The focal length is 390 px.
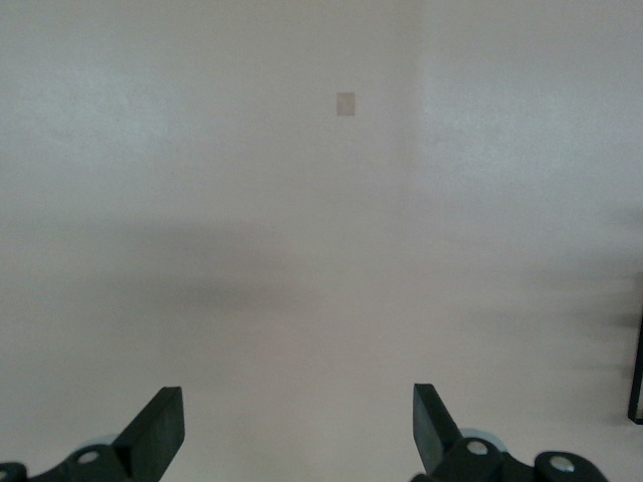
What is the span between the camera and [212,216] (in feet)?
1.779

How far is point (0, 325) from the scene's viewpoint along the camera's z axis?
581 millimetres

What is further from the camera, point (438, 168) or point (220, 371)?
point (220, 371)

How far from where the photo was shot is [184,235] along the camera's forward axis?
0.548 meters

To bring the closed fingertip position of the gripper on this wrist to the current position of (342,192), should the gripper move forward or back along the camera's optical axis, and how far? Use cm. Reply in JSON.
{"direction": "forward", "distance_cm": 36.6}

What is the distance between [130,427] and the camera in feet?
0.389

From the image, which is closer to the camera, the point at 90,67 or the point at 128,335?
the point at 90,67

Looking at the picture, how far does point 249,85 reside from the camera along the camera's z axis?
510 mm

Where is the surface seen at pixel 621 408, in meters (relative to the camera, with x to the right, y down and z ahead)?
(0.439, 0.241, 0.571)

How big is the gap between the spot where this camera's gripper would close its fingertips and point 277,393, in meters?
0.454

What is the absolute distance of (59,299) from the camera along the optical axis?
1.874 ft

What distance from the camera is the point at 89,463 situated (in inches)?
3.95

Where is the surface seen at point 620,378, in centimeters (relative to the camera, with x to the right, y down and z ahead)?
(43.2, 19.4, 56.4)

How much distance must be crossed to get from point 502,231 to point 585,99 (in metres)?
0.196

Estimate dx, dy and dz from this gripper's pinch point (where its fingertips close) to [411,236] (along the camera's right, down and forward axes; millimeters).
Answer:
(130, -75, 374)

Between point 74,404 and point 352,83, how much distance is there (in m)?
0.631

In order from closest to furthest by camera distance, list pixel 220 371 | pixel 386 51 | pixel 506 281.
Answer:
pixel 386 51
pixel 506 281
pixel 220 371

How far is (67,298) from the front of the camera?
0.570 metres

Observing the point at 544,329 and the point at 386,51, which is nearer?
the point at 386,51

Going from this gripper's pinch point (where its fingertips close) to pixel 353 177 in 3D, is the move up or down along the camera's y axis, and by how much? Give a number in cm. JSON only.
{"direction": "up", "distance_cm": 15.4}

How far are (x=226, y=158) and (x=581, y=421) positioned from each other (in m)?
0.645

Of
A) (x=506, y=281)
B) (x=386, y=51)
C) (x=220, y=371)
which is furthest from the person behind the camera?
(x=220, y=371)

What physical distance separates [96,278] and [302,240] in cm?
30.7

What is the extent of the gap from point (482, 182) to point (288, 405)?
427 mm

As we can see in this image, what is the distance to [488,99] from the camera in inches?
19.81

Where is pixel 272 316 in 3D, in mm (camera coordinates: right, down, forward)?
(-75, 104, 565)

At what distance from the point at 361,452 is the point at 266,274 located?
1.030 feet
